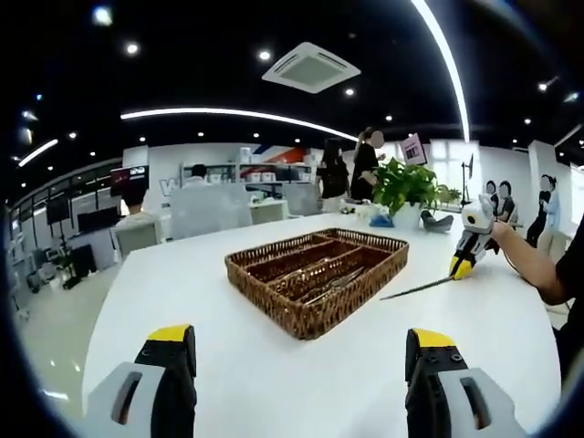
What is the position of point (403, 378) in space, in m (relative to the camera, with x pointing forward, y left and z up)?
(0.134, -0.101, -0.141)

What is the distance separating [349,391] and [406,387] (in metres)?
0.06

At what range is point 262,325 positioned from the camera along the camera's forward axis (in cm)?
24.1

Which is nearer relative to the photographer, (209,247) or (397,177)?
(209,247)

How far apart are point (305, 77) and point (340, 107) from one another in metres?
1.77

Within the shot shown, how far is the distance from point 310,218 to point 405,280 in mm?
849

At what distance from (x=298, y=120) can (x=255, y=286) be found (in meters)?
4.50

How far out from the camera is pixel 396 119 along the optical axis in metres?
3.58

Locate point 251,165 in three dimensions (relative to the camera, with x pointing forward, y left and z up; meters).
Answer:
(5.448, 1.573, 2.181)

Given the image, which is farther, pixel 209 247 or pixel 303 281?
pixel 209 247

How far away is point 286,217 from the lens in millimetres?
3287

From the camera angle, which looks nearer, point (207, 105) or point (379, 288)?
point (379, 288)

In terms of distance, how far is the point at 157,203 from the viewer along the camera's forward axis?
4.03 m

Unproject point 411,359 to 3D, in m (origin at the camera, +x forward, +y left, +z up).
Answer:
(0.073, -0.057, -0.064)

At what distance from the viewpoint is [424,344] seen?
0.07m

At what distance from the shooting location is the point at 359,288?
261 mm

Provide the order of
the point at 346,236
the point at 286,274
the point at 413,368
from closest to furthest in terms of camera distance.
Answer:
the point at 413,368, the point at 286,274, the point at 346,236

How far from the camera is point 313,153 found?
19.155ft

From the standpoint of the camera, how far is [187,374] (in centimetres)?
5.8

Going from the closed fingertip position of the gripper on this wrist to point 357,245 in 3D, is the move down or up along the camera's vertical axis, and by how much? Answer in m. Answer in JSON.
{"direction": "up", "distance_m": 0.031}

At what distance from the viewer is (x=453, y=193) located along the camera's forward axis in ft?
9.53

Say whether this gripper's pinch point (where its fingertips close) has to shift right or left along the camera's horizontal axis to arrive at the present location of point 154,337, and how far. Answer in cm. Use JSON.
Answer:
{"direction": "left", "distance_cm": 7.6}

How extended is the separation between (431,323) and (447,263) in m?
0.27

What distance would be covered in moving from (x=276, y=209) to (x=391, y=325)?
321.2 cm

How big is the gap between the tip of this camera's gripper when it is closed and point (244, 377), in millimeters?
112

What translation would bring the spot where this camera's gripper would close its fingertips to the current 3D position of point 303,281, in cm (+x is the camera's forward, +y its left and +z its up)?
(18.1, -0.3, -2.1)

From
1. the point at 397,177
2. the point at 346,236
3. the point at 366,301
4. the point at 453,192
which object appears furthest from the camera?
the point at 453,192
